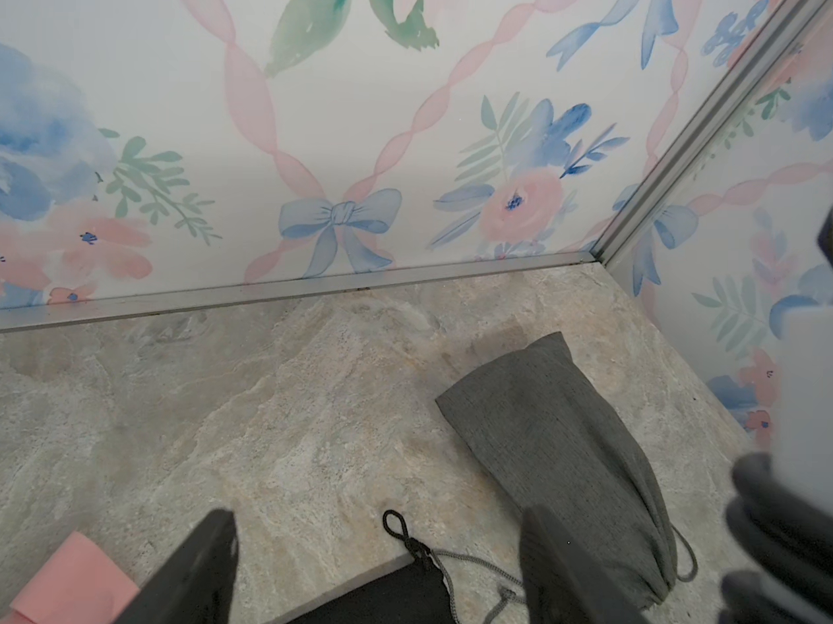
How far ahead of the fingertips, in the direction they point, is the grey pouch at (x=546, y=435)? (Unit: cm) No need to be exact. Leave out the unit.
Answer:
23
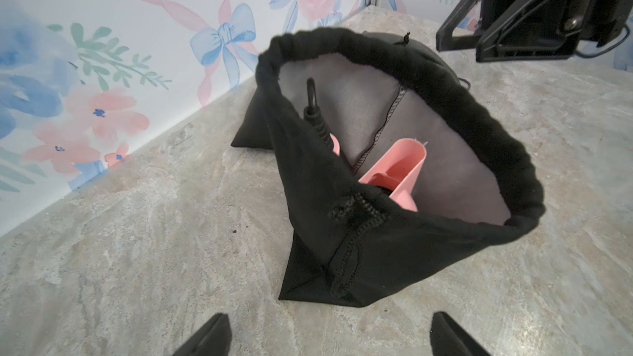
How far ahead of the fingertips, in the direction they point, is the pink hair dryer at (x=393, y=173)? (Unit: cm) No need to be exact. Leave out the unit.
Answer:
9
